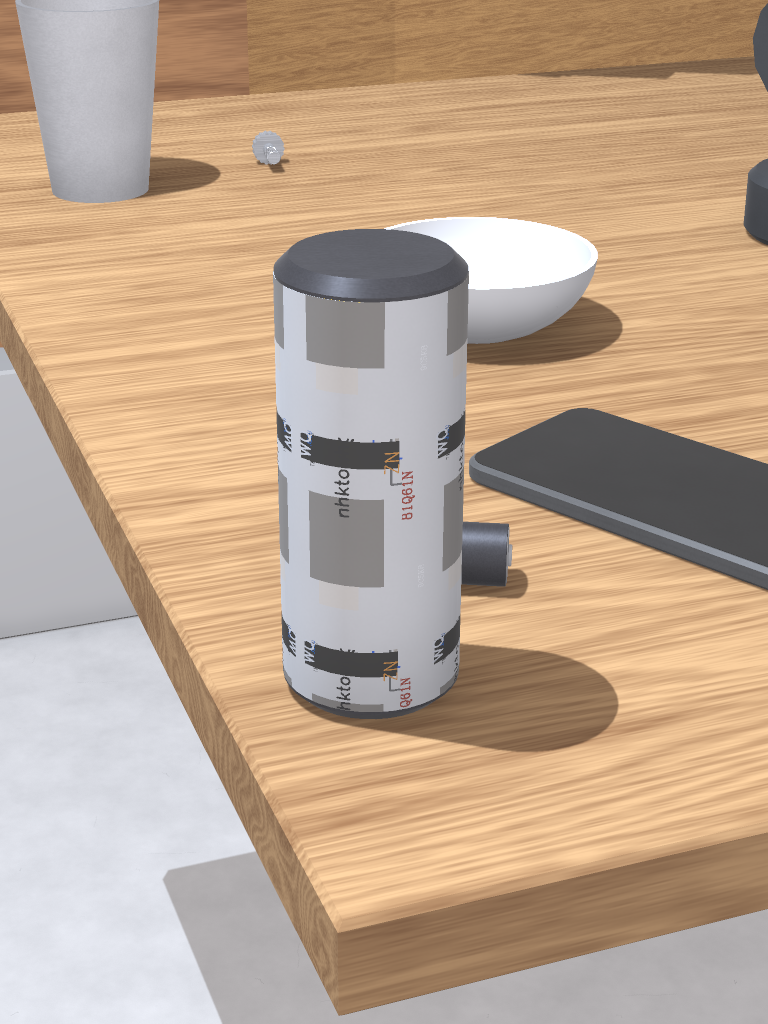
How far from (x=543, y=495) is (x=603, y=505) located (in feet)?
0.080

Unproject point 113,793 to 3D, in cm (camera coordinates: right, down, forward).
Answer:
(-30.6, 31.9, 200.8)

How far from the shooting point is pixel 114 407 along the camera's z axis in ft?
2.401

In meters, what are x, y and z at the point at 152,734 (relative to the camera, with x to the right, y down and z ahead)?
(-0.277, 0.266, 2.118)

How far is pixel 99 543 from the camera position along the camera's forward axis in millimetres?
2312

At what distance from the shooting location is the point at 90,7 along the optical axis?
102.1cm

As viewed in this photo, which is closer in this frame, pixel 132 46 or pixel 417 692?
pixel 417 692

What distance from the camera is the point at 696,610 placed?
22.71 inches

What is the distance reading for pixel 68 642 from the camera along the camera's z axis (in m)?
2.316

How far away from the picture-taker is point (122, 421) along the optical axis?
718 millimetres

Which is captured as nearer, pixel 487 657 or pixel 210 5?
pixel 487 657

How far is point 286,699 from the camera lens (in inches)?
20.74

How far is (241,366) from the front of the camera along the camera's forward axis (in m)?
0.775

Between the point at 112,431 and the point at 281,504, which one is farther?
the point at 112,431

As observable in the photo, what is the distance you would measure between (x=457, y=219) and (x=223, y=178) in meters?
0.247

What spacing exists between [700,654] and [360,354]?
0.161 metres

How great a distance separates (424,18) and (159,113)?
338.6 cm
